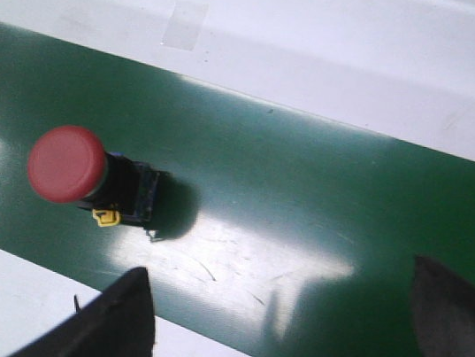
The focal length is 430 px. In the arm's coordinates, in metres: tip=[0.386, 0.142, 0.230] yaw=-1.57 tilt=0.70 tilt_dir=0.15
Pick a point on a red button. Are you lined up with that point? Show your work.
Red button: at (66, 158)
Where the gripper would land if lowered straight down: (319, 311)
Gap right in the picture: about -0.107 m
Gap up in the picture: about 0.066 m
Picture right, in the arm's axes = (cos(yaw), sin(yaw)) = (cos(-1.57), sin(-1.57)) = (0.001, -1.000)
Picture up, in the arm's axes = (-sin(yaw), cos(yaw)) = (1.000, 0.001)
Move = gap right * picture right + gap up * picture up = -0.107 * (0.001, -1.000) + 0.066 * (1.000, 0.001) = (0.066, 0.107) m
New position = tip + move = (0.386, 0.142) + (0.066, 0.107) = (0.452, 0.249) m
Distance to move = sqrt(0.066^2 + 0.107^2) = 0.126 m
Lined up (within 0.02 m)? 0.126 >= 0.02, so no
